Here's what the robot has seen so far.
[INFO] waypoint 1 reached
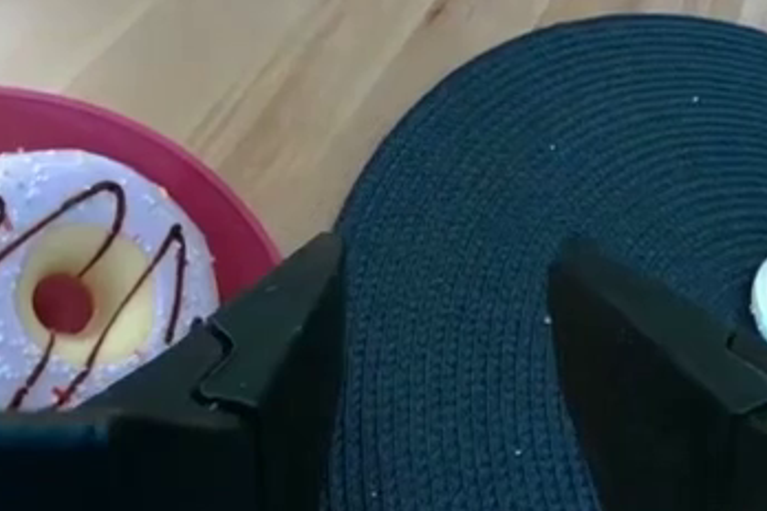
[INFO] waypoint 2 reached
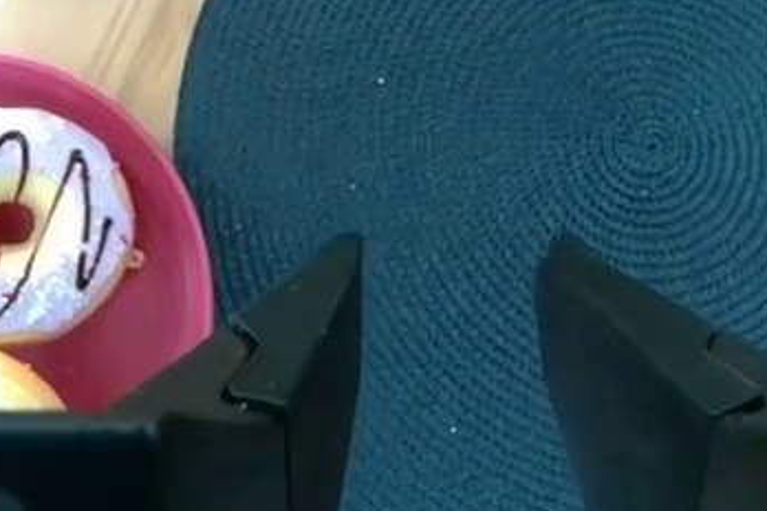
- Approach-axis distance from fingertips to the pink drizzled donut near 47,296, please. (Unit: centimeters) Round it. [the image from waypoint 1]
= 6
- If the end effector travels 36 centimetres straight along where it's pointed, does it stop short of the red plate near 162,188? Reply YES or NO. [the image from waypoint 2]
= NO
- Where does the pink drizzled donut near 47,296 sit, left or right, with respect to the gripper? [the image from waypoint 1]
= left
